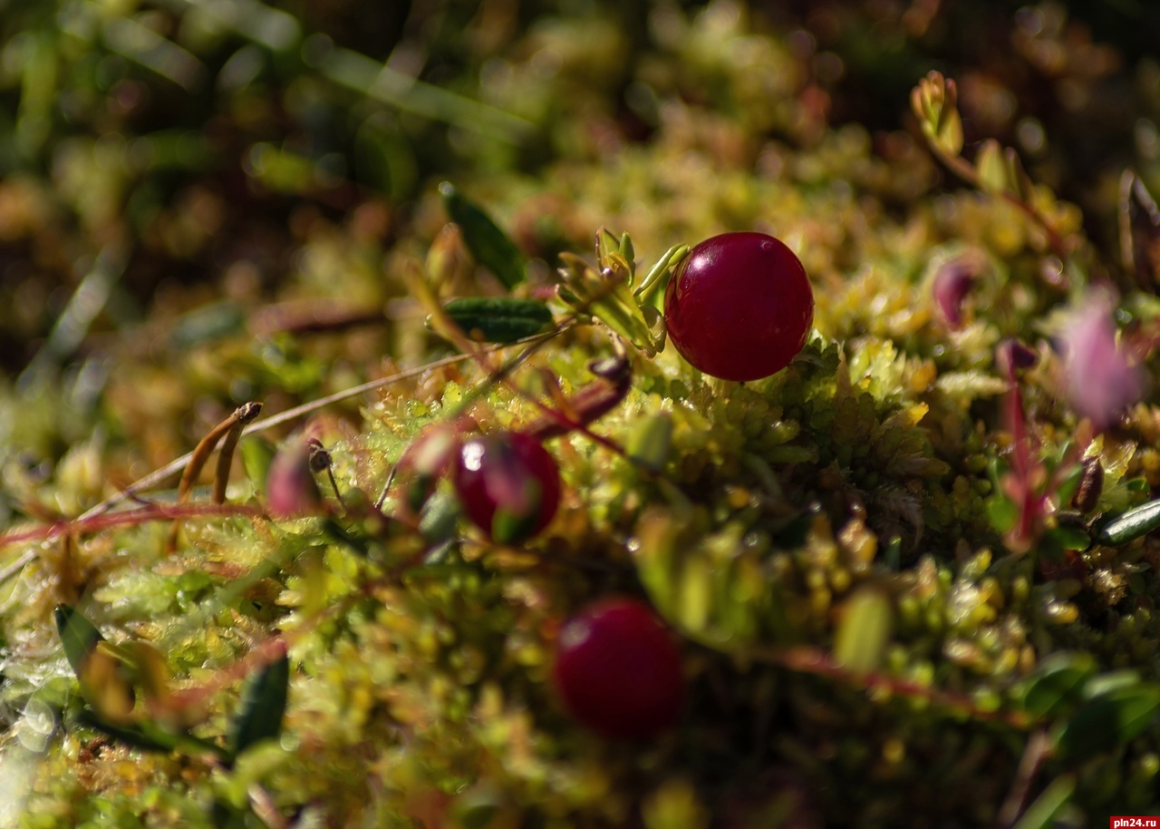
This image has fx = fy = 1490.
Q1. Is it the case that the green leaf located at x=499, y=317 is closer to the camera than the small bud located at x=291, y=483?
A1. no

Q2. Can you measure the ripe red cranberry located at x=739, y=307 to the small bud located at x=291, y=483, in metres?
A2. 0.038 metres

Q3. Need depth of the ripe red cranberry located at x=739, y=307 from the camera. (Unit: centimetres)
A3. 11.8 centimetres

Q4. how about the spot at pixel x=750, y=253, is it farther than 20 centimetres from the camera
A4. no

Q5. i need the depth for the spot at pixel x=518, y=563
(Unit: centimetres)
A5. 11.3 centimetres

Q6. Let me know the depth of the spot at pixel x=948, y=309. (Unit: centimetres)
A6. 14.0 centimetres

